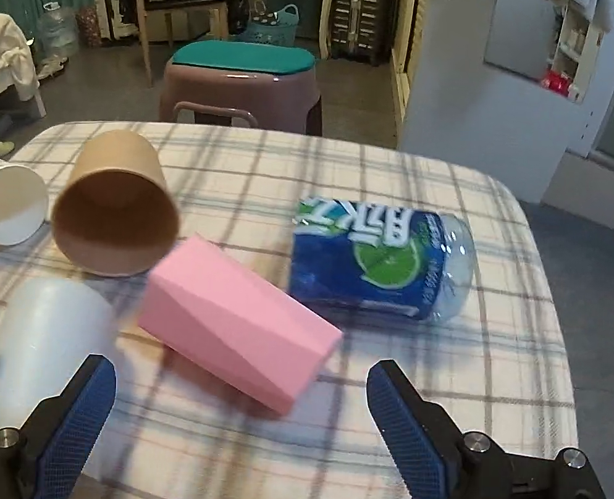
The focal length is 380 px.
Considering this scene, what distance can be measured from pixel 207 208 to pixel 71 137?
23.4 centimetres

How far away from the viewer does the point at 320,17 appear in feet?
6.729

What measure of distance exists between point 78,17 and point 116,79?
1073mm

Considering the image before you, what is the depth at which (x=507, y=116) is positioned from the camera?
3.540 feet

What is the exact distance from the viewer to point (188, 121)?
0.740 meters

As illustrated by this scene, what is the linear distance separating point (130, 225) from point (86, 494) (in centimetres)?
20.5

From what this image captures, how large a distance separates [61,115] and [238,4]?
99.8 centimetres

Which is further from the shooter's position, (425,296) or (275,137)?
(275,137)

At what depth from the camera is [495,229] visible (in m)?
0.329

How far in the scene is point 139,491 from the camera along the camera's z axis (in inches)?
6.09

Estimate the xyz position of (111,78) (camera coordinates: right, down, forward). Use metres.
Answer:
(-1.078, -1.003, 1.813)

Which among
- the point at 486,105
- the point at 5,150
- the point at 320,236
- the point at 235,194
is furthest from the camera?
the point at 5,150

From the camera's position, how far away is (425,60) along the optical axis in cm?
101.9

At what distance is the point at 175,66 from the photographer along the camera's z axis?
69.5 cm

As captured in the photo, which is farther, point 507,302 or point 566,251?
point 566,251

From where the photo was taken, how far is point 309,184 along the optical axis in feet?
1.129

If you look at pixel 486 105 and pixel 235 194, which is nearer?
pixel 235 194

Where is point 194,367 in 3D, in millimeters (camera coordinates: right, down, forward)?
(-66, 71, 212)

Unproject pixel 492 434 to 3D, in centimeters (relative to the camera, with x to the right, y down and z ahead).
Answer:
(11.9, 11.1, 19.6)

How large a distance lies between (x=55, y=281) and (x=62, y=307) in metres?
0.017

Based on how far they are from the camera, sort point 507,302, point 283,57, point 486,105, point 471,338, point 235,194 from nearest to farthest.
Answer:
point 471,338
point 507,302
point 235,194
point 283,57
point 486,105

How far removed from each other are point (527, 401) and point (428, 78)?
1.076 m

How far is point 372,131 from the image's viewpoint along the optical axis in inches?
59.05
